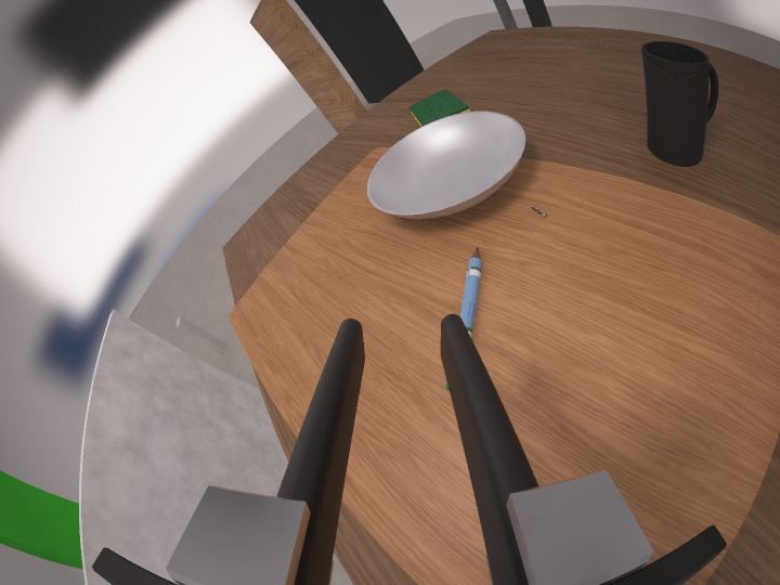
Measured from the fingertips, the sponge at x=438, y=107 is 43.4 cm away.
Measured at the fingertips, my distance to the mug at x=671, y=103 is 30.7 cm.
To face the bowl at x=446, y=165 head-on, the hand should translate 6.1 cm to the right and 9.5 cm up.
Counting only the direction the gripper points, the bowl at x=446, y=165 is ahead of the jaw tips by 28.4 cm.
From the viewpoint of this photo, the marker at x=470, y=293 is 24.0 cm away.
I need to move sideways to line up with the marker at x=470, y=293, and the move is 5.7 cm to the right.
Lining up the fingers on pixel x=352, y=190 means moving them 6.7 cm to the left and 6.4 cm up.
